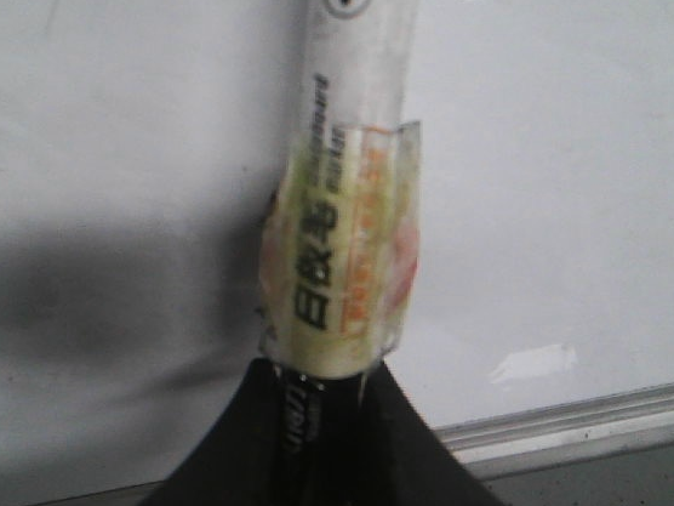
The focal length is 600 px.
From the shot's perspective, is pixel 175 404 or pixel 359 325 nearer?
pixel 359 325

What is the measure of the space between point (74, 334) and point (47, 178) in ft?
0.122

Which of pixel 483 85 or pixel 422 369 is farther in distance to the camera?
pixel 422 369

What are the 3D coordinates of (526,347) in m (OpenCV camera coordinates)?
(0.049, 0.024, 0.158)

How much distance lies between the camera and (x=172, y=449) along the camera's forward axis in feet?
0.515

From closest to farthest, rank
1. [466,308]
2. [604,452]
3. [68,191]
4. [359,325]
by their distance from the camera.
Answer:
1. [359,325]
2. [68,191]
3. [466,308]
4. [604,452]

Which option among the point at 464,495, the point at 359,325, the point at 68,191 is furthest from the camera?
the point at 68,191

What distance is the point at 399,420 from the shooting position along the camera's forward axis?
0.299ft

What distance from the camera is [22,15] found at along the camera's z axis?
0.102 metres

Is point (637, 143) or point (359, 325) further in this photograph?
point (637, 143)

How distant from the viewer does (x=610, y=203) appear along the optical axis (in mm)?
140

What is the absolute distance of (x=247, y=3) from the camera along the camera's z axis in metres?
0.106

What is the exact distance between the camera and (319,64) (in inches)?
3.35

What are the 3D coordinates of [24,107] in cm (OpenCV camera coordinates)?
(-5.8, -2.7, 11.0)

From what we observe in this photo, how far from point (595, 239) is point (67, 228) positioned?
11.9 cm

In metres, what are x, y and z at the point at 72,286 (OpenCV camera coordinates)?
(-0.057, 0.007, 0.128)

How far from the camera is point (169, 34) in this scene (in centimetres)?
10.7

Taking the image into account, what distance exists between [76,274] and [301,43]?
0.068 metres

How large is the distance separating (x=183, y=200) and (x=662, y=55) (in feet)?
0.336

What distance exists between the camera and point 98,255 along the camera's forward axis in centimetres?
12.6

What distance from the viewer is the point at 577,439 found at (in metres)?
0.174

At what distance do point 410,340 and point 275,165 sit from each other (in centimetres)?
5.8

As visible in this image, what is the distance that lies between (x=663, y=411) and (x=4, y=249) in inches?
6.91
